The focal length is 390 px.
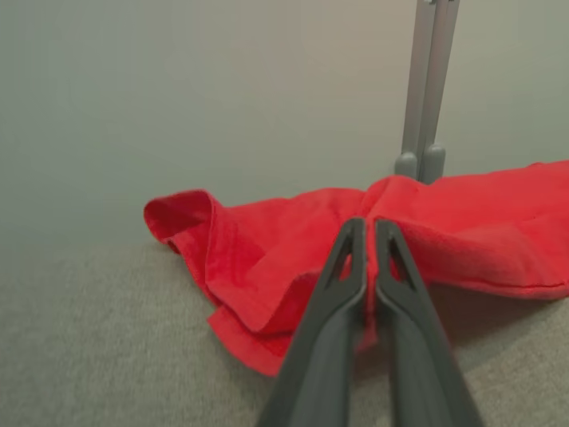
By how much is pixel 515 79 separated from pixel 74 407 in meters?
0.670

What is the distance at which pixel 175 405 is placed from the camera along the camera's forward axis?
175 mm

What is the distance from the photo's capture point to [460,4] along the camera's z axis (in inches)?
19.61

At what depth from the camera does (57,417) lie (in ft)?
0.579

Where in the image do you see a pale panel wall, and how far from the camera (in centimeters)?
(86, 58), 46.2 centimeters

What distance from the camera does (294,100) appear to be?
1.728ft

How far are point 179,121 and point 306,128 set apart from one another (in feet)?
0.531

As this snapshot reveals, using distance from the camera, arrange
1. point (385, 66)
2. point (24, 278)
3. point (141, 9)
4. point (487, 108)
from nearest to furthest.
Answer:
1. point (24, 278)
2. point (141, 9)
3. point (385, 66)
4. point (487, 108)

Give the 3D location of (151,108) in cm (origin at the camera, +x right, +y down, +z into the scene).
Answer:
(-15.6, -12.6, 49.9)

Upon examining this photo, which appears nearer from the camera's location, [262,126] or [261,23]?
[261,23]

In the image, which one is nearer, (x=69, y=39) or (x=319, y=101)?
(x=69, y=39)

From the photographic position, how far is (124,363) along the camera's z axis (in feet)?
0.645

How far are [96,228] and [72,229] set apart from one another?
0.028m

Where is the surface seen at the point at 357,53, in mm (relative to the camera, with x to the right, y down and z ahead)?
(96, -214, 509)

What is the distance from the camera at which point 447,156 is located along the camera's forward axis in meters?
0.624

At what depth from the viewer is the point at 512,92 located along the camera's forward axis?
22.81 inches

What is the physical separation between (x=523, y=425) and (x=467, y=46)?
21.17 inches

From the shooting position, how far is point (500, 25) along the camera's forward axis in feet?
1.709
